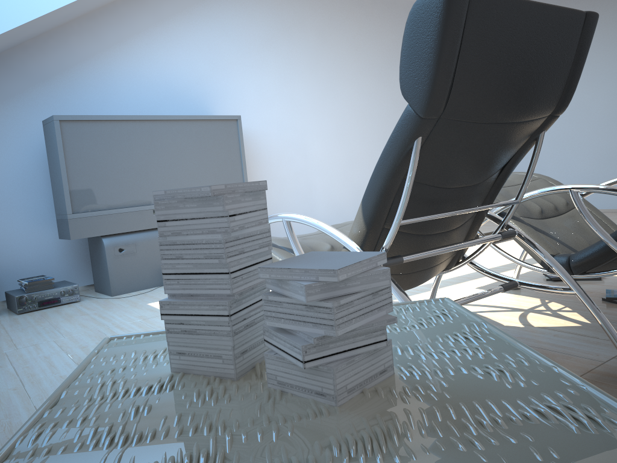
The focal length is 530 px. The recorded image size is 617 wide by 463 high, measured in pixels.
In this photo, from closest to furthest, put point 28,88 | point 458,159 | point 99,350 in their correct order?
point 99,350
point 458,159
point 28,88

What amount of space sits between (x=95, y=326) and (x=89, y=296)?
116 cm

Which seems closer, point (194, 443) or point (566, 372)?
point (194, 443)

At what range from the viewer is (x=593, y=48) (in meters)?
6.60

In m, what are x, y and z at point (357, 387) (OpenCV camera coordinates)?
(0.06, 0.21, 0.70)

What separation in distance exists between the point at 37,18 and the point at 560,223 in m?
3.72

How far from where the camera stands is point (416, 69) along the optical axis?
4.74ft

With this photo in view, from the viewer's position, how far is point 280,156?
585 centimetres

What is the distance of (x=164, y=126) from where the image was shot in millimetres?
4614

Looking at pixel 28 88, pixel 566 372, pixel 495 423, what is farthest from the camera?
pixel 28 88

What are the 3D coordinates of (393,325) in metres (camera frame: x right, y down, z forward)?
(0.16, 0.18, 1.01)

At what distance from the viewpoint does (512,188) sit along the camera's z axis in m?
2.77

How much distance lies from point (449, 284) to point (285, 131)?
117 inches

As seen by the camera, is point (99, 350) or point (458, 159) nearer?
point (99, 350)

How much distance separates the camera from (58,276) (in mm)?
4581

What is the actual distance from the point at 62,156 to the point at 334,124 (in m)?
3.17

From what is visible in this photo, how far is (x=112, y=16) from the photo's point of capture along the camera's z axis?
4.78 meters

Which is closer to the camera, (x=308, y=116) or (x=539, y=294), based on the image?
(x=539, y=294)

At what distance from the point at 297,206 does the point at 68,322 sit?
119 inches

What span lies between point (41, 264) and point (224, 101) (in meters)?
2.32

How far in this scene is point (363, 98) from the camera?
6.52 meters

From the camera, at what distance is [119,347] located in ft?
3.35

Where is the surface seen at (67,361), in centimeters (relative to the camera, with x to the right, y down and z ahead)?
(-121, 65, 268)
